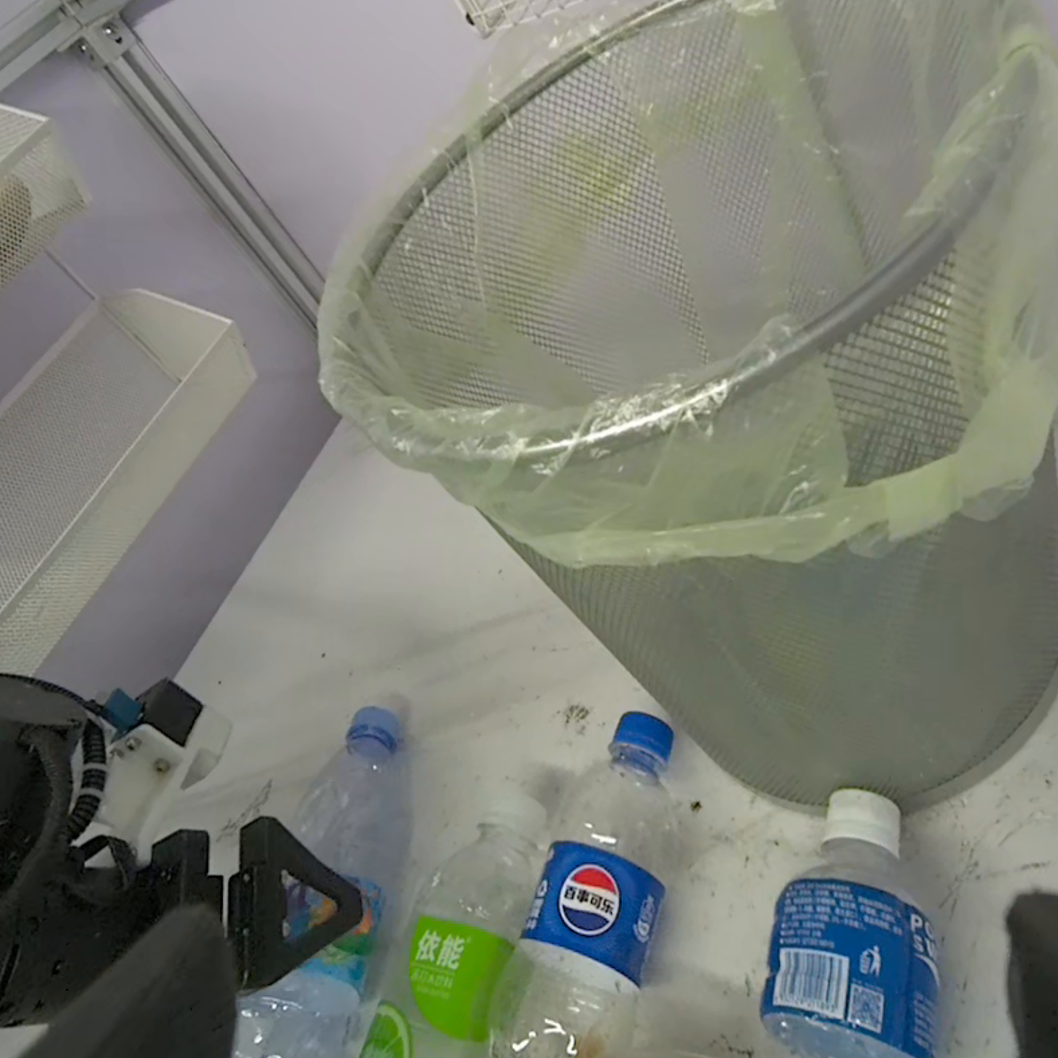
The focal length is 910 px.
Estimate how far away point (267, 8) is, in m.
0.685
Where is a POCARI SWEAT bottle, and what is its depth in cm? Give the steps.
Pixel: (850, 960)
Edges: (763, 1022), (937, 1031)
Size in the image = sqrt((937 - 763)^2 + (1031 - 1022)^2) = 174 px
Actual size ≈ 6.2 cm
Distance = focal length * actual size / size in the image = 910 * 6.2 / 174 = 32.4 cm
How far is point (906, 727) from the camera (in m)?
0.364
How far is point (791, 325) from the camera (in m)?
0.223
